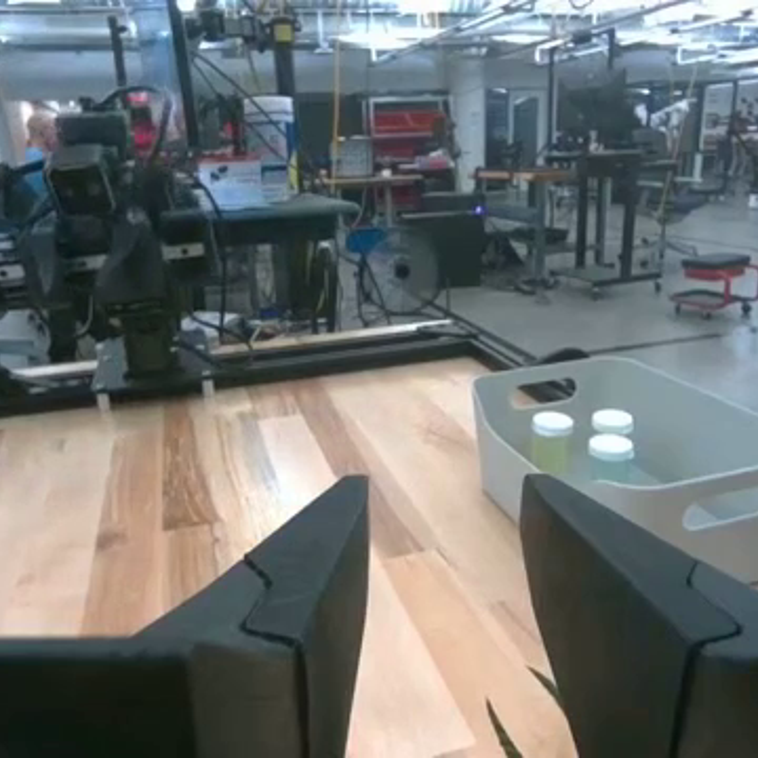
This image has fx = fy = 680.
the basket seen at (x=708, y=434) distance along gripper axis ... 0.322 m.
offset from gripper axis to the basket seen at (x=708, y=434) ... 0.209 m to the right, 0.138 m down.
